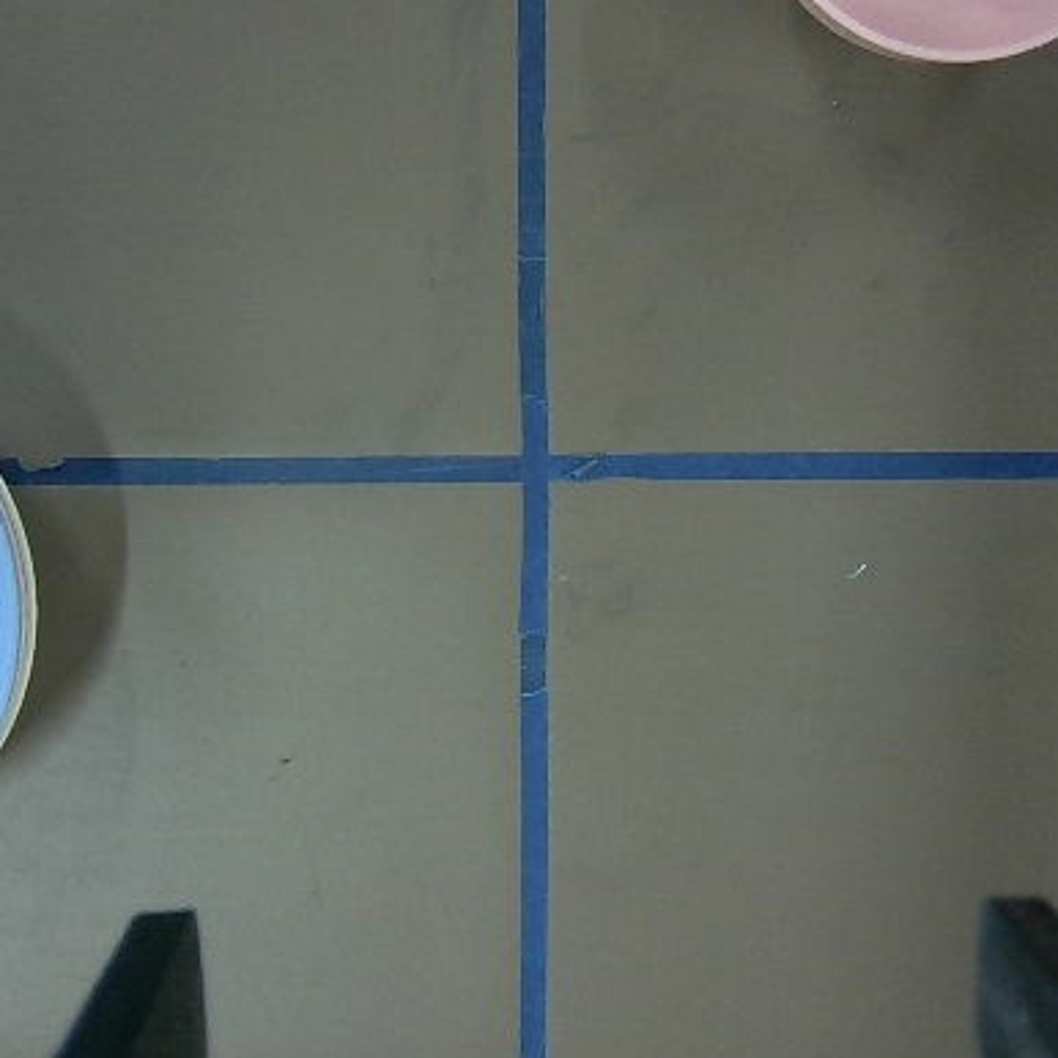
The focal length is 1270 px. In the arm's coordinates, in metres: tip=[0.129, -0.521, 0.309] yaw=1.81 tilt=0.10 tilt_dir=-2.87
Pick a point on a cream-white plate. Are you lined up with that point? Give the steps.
Cream-white plate: pixel (23, 604)
Spot straight below the gripper: (526, 623)
Error right in the image ~ -0.178 m
Error up in the image ~ 0.013 m
Image right, in the arm's axes = (cos(yaw), sin(yaw)) = (cos(1.81), sin(1.81)) = (-0.237, 0.972)
Image up, in the arm's axes = (-sin(yaw), cos(yaw)) = (-0.972, -0.237)
Move = error right * image right + error up * image up = -0.178 * (-0.237, 0.972) + 0.013 * (-0.972, -0.237) = (0.030, -0.176) m
New position = tip + move = (0.129, -0.521) + (0.030, -0.176) = (0.159, -0.697) m
Distance to move = sqrt(0.030**2 + (-0.176)**2) = 0.179 m
Lined up (within 0.02 m)? 0.179 >= 0.02, so no
